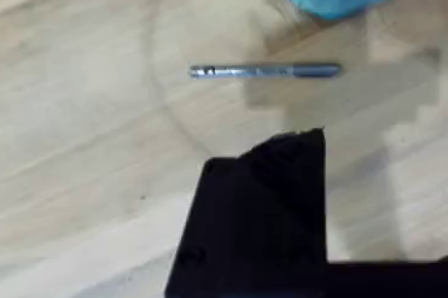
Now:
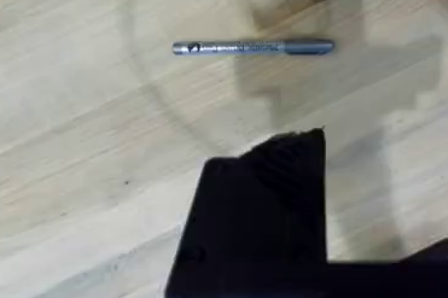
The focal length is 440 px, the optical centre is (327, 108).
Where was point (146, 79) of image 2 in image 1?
[164, 100]
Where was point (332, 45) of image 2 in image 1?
[338, 68]
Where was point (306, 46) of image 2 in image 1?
[313, 69]
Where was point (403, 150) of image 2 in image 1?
[406, 168]
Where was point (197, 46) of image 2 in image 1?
[212, 69]
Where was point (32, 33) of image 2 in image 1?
[61, 57]
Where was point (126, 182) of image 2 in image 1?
[142, 197]
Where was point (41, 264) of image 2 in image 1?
[60, 276]
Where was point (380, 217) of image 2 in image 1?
[385, 234]
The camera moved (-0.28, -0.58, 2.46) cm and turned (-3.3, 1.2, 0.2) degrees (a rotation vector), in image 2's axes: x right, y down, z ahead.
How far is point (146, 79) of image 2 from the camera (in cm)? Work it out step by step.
In image 1: (164, 100)
Lens distortion: small
Corrected for the turn = (164, 100) rotated by (3.3, -1.2, -0.2) degrees = (153, 75)
Shift in x = 153 − 146 = 7 px, too small to triangulate
Depth by eye ≈ 39.7 cm
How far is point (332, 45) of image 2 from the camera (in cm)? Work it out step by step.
In image 1: (338, 68)
Lens distortion: small
Corrected for the turn = (338, 68) rotated by (3.3, -1.2, -0.2) degrees = (329, 42)
Shift in x = 329 − 332 = -3 px, too small to triangulate
Depth by eye ≈ 40.4 cm
